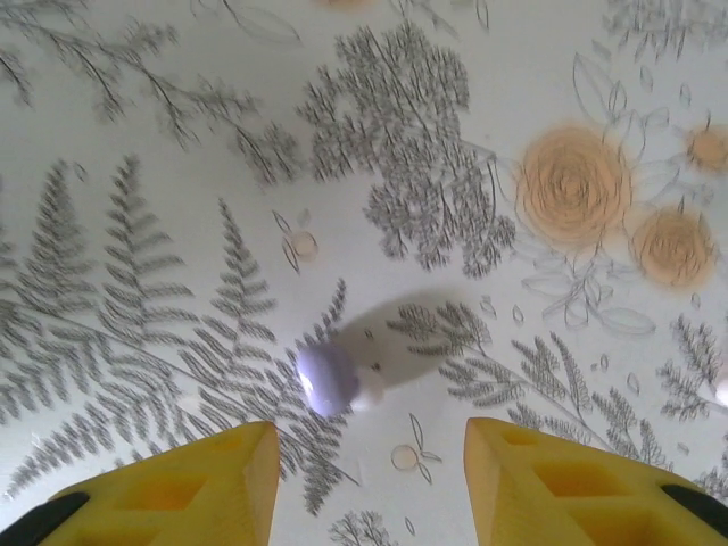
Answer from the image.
Between the loose earbud located at (332,378) and the floral bench located at (135,137), what's the distance?
(a) 3.6 in
(b) 6.3 in
=> a
Quick check: how far is the spot at pixel (339,224) from the spot at pixel (416,206)?
(a) 1.0 in
(b) 0.2 in
(c) 0.3 in
(d) 0.6 in
=> a
how far the spot at pixel (236,93) from the spot at pixel (116,82)
=> 1.4 in
Give the depth of the loose earbud located at (332,378) relative to the camera.
(a) 9.1 in
(b) 3.0 in
(c) 5.2 in
(d) 1.7 in
=> c
I'm checking: the spot at pixel (358,510) further than 4 in from the camera?
(a) No
(b) Yes
=> b
In this picture, how far from the camera is the spot at pixel (416,206)?
(a) 5.6 in
(b) 3.8 in
=> a
Please tell me the depth of the floral bench located at (135,137) as seen from the camera.
(a) 2.7 in
(b) 5.1 in
=> b
